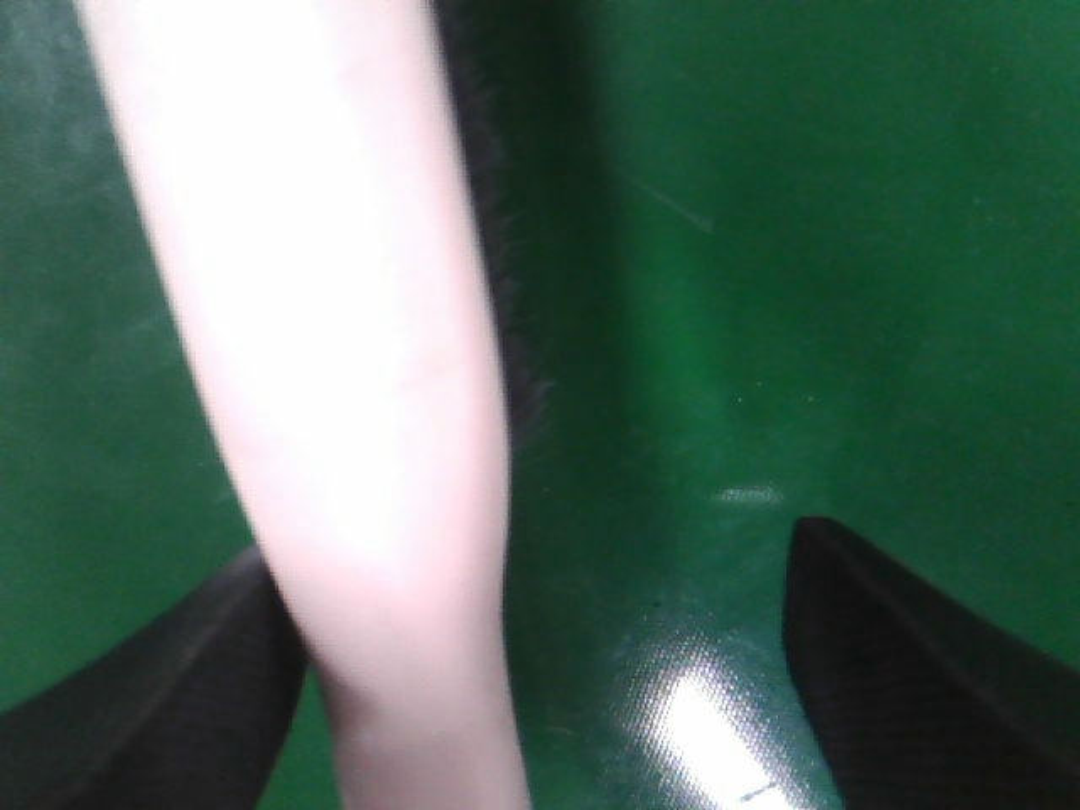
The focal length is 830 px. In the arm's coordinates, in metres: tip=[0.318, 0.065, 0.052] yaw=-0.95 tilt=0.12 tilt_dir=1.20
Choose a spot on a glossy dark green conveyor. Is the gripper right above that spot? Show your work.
Glossy dark green conveyor: at (793, 215)
Where the gripper would land: (555, 466)
Offset right in the image ~ 0.042 m
Offset up in the image ~ 0.051 m
Image right, in the arm's axes = (cos(yaw), sin(yaw)) = (cos(-0.95), sin(-0.95)) = (0.582, -0.813)
Image up, in the arm's axes = (-sin(yaw), cos(yaw)) = (0.813, 0.582)
Move = offset right * image right + offset up * image up = 0.042 * (0.582, -0.813) + 0.051 * (0.813, 0.582) = (0.066, -0.004) m
Target = tip + move = (0.318, 0.065) + (0.066, -0.004) = (0.384, 0.061) m
Distance to move = sqrt(0.066**2 + (-0.004)**2) = 0.066 m
Lined up (within 0.02 m)? 0.066 >= 0.02, so no
